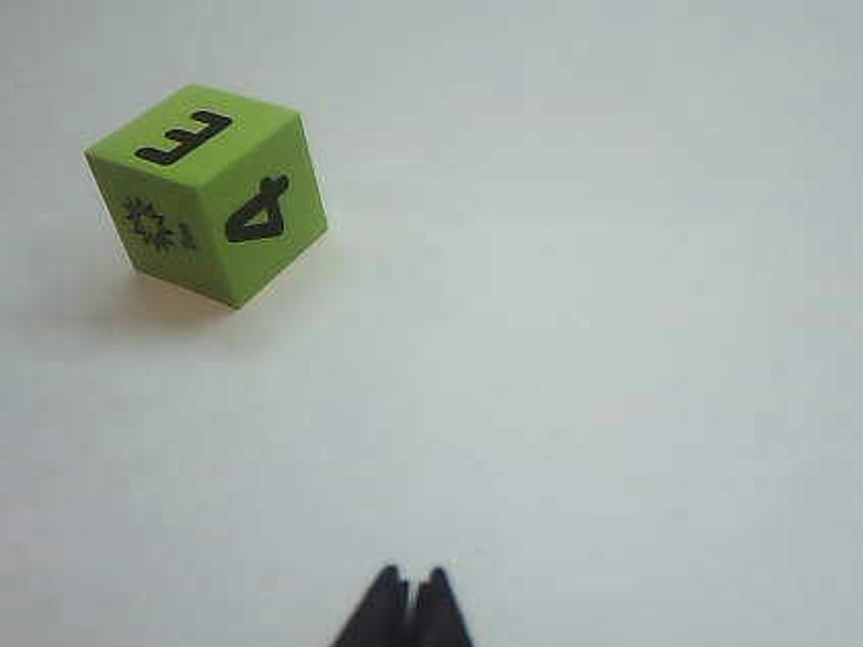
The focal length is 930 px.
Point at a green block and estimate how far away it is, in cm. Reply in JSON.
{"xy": [206, 179], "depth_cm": 28.8}
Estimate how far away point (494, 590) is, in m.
0.226
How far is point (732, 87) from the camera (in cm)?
40.8
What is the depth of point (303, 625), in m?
0.223
